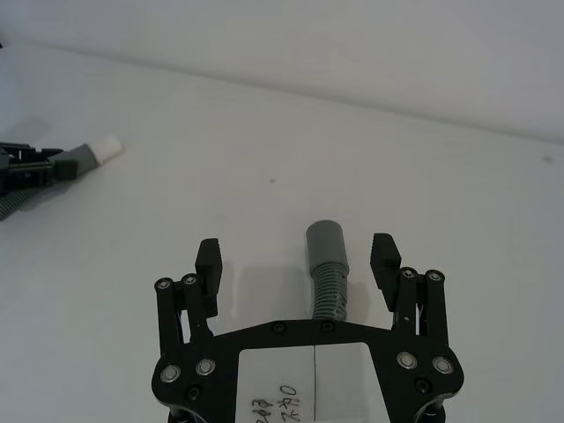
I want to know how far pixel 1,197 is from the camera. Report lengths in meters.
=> About 0.294 meters from the camera.
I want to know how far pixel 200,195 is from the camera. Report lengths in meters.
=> About 0.307 meters from the camera.
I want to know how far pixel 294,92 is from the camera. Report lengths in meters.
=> About 0.415 meters from the camera.
